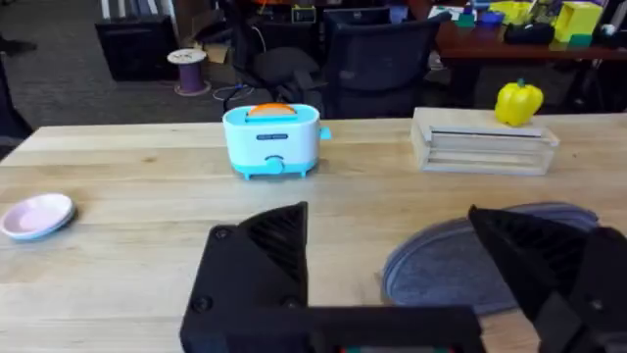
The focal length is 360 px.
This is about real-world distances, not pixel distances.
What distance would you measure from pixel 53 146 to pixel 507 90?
2.415 ft

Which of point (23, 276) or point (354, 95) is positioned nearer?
point (23, 276)

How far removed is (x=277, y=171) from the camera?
522mm

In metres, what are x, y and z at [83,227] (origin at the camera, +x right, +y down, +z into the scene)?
(-0.291, 0.061, 0.458)

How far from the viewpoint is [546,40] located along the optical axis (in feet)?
4.367

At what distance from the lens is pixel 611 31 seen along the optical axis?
128.5 centimetres

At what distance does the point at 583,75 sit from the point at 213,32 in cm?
254.5

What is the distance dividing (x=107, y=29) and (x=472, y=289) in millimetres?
3068

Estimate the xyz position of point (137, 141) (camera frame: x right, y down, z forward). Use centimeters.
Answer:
(-29.6, -6.6, 61.2)

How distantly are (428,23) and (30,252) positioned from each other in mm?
1258

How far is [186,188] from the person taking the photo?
512mm

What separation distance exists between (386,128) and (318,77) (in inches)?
43.59

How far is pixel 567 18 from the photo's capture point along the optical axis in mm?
1304

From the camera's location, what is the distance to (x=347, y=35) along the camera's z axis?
1.211 m

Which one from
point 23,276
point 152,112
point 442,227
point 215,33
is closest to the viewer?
point 442,227

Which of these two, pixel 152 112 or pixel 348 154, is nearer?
pixel 348 154

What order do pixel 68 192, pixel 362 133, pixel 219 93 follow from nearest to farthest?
pixel 68 192
pixel 362 133
pixel 219 93

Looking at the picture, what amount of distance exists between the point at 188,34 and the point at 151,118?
1.017 m

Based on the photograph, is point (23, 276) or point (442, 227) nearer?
point (442, 227)

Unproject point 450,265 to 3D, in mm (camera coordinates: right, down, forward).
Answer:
(123, 75, 316)

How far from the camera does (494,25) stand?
60.09 inches

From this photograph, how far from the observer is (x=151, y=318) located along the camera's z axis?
362 millimetres

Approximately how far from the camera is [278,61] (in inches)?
75.87
